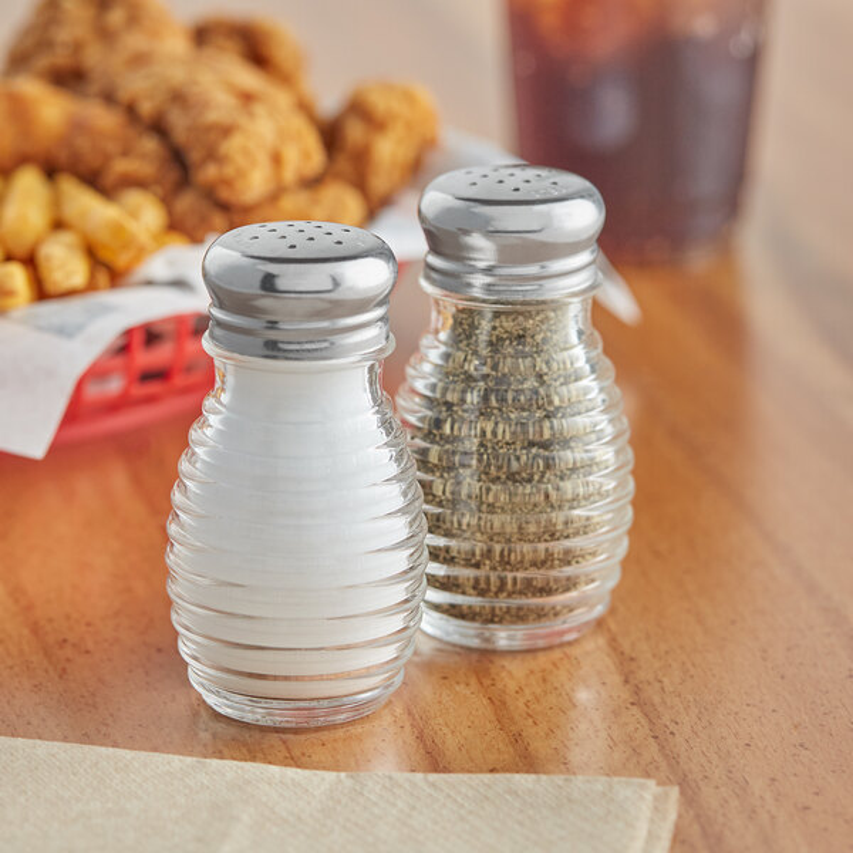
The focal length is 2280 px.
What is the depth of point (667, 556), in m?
0.485
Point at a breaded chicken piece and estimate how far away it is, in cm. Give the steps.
Location: (218, 120)
Edge pixels: (107, 57), (317, 174)
Span in the image = sqrt((317 - 107)**2 + (174 - 57)**2) = 240 px
Real span ~ 6.0 cm
Distance = focal length * real span / span in the image = 2280 * 6.0 / 240 = 57.0 cm
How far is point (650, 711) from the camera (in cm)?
42.7
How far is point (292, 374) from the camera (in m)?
0.403
